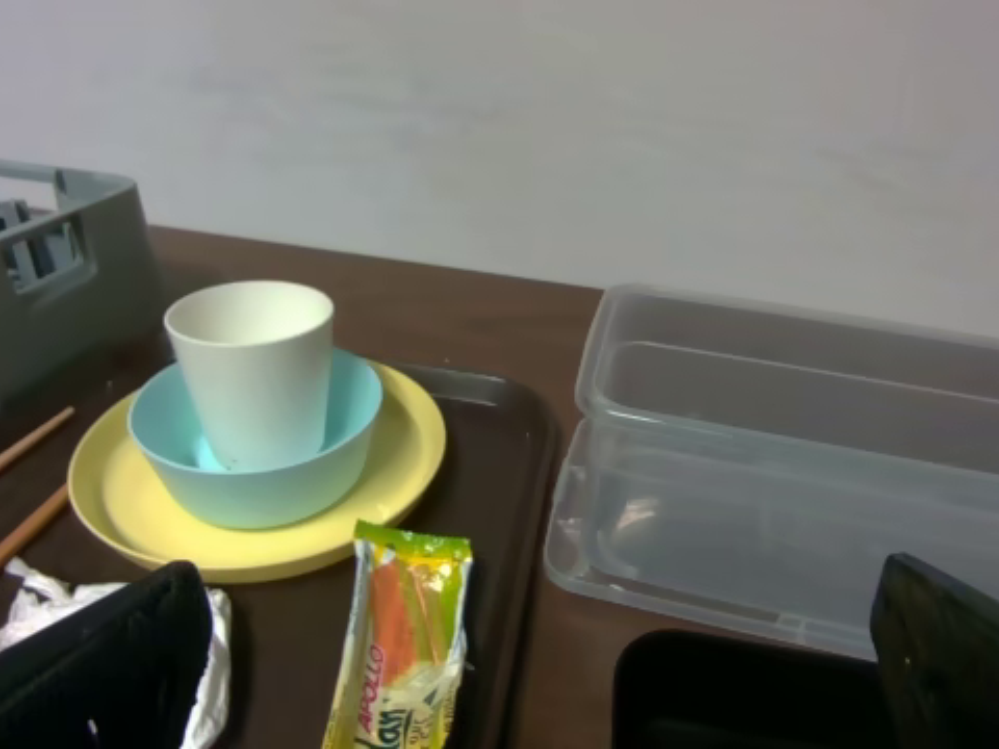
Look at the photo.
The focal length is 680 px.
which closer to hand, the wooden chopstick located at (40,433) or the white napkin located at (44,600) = The white napkin
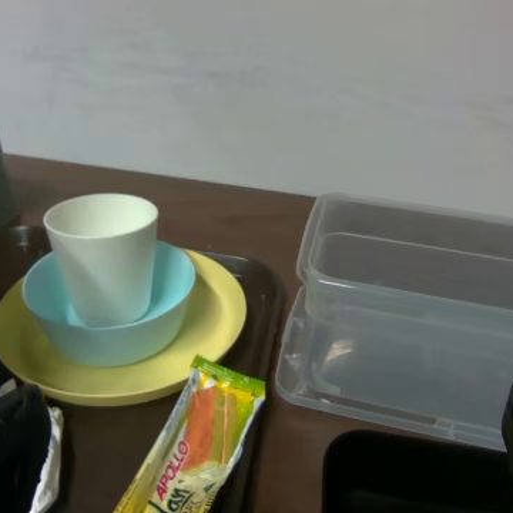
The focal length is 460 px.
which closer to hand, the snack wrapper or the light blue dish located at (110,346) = The snack wrapper
